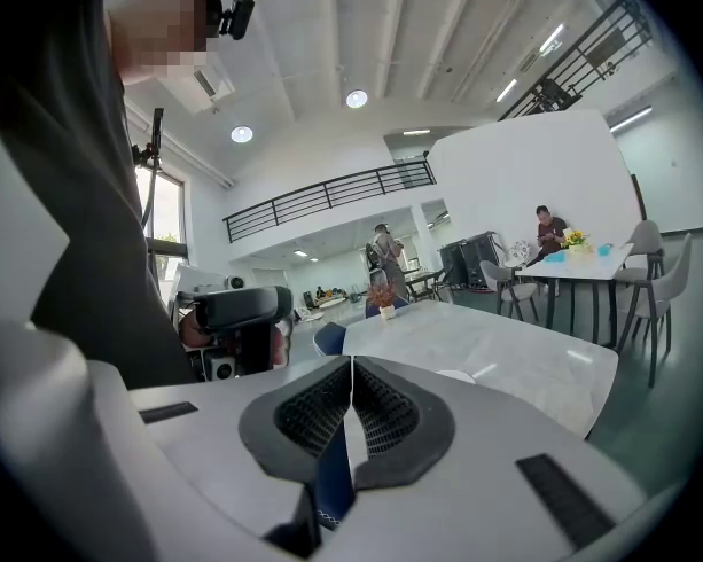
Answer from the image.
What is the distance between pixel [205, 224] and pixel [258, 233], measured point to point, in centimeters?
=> 138.9
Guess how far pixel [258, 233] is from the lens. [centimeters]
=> 422.9
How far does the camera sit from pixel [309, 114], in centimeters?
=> 395.1
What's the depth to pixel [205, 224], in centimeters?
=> 347.5
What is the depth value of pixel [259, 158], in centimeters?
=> 413.2
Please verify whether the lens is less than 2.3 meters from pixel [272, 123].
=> No
